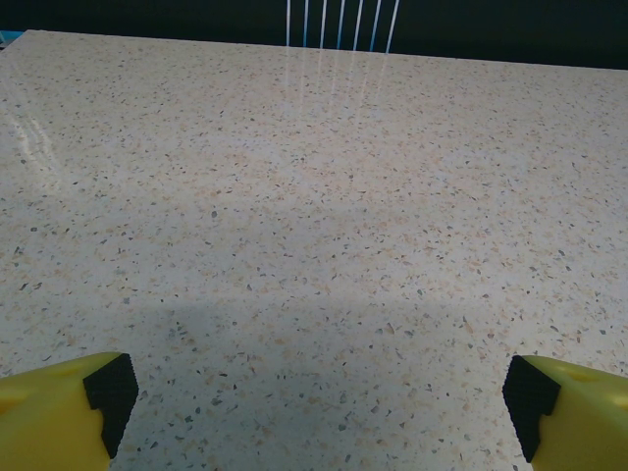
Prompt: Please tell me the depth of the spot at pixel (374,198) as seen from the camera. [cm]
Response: approximately 25 cm

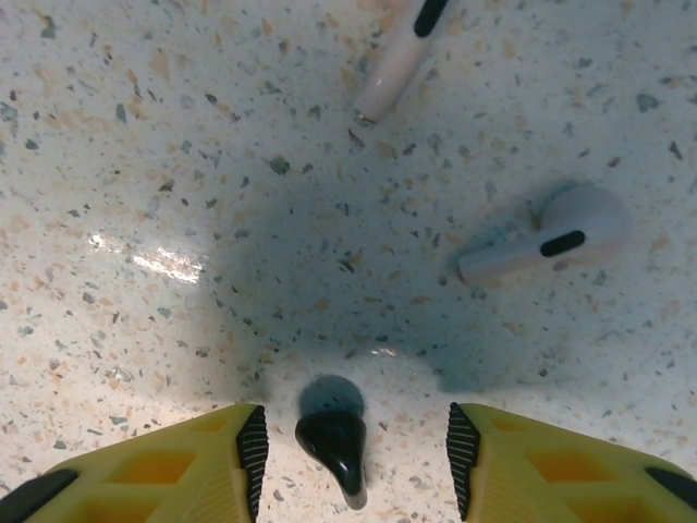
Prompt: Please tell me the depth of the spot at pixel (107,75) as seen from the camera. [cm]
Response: approximately 8 cm

